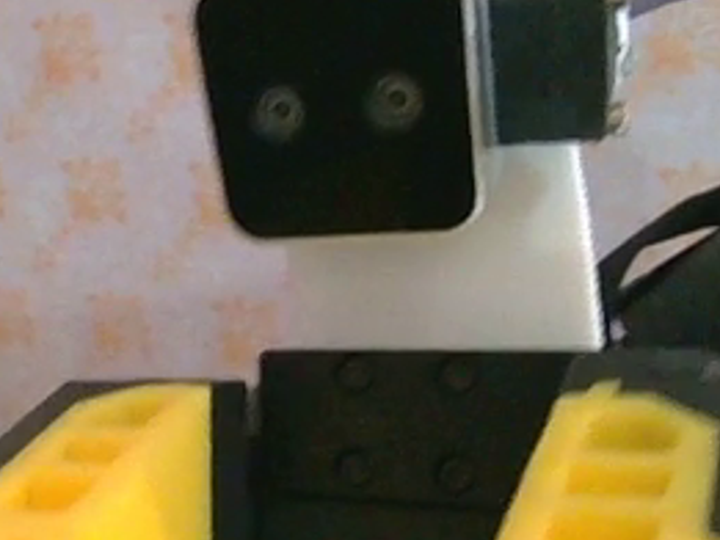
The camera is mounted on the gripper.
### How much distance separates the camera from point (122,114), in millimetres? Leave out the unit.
718

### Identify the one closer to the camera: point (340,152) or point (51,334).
point (340,152)

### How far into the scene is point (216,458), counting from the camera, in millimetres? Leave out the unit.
162

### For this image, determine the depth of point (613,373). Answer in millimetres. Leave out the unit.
152

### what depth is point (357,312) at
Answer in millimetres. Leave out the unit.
188

